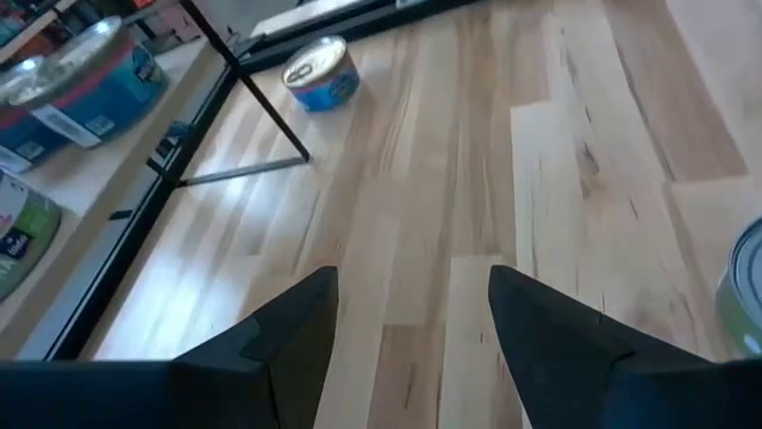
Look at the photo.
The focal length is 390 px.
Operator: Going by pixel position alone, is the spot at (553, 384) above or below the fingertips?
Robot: The spot at (553, 384) appears below the fingertips in the image.
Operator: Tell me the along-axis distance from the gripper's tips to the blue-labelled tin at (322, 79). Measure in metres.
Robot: 0.348 m ahead.
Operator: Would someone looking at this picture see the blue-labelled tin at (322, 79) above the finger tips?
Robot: Yes.
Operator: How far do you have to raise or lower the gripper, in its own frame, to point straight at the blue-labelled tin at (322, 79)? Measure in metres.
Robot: Go 0.054 m up.
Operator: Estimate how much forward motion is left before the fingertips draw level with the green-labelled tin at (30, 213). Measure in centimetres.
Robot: Estimated 8.9 cm.
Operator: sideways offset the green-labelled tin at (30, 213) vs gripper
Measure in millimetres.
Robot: Approximately 193 mm to the left.
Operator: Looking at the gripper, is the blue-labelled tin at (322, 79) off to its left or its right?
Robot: From what I can see, left.
